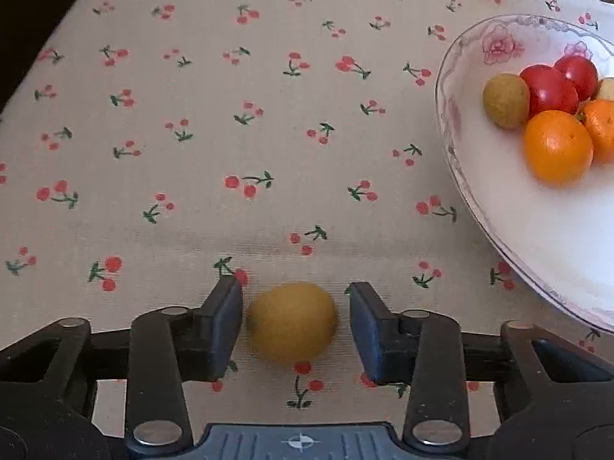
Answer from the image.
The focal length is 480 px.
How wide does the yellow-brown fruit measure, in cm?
3.1 cm
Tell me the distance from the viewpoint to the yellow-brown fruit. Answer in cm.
14.3 cm
